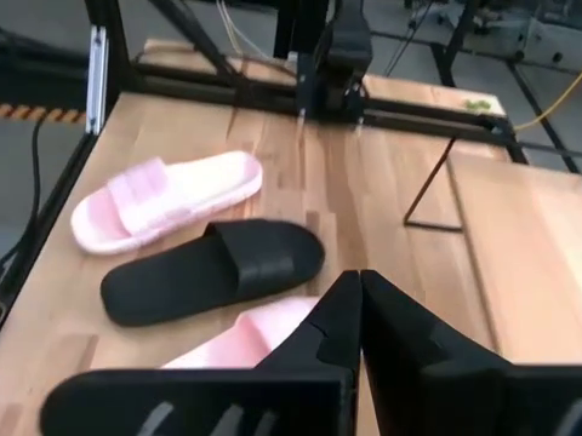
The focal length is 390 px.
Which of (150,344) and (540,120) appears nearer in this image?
(150,344)

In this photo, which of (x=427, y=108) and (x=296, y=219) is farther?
(x=427, y=108)

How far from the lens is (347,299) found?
0.08 meters

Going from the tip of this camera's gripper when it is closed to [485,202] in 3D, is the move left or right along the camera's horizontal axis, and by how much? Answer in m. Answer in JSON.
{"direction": "right", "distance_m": 0.201}

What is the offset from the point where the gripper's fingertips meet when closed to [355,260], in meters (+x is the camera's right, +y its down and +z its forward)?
(0.069, 0.040, 0.424)

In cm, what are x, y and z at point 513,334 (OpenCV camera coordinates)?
(19.6, 10.4, 32.8)

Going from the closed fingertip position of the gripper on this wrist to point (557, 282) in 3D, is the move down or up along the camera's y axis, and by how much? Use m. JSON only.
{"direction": "down", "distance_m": 0.047}

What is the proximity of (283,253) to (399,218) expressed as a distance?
0.22 meters

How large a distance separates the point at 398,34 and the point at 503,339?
298.6 centimetres

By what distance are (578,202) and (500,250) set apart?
15.8 centimetres

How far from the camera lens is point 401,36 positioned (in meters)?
2.85

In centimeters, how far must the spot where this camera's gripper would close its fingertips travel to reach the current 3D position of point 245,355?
33.0

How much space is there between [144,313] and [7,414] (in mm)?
138

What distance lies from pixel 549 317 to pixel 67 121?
2.283ft

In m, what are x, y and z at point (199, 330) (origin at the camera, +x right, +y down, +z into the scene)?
(-0.101, 0.125, 0.446)

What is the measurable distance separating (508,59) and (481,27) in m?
0.40

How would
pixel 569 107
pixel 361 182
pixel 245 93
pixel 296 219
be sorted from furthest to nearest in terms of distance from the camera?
pixel 569 107 → pixel 245 93 → pixel 361 182 → pixel 296 219

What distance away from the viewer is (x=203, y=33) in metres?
0.63

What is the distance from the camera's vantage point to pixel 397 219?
59.1 cm

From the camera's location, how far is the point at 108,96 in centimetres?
66.5

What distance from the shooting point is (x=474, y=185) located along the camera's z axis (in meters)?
0.44

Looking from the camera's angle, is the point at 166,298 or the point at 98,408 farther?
the point at 166,298

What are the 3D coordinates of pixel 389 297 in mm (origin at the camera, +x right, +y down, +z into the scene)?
(22, 17, 84)

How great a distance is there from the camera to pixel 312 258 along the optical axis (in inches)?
19.44

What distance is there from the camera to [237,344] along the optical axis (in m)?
0.41

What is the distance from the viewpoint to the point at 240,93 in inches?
27.84

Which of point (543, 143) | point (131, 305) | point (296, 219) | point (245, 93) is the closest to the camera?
point (131, 305)
